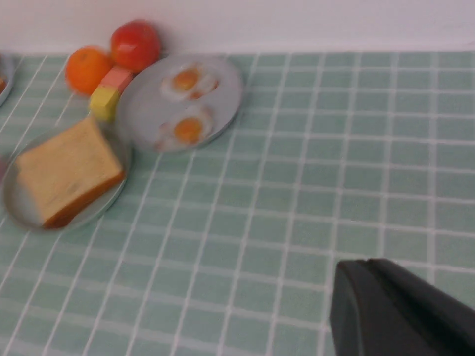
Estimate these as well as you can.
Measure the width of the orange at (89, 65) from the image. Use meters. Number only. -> 0.060
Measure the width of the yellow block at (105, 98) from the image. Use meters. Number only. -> 0.039
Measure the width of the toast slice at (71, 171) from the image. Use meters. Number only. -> 0.125
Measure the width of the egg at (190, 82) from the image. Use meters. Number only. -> 0.077
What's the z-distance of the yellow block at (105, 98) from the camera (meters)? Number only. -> 0.656
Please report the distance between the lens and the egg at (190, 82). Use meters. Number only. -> 0.674
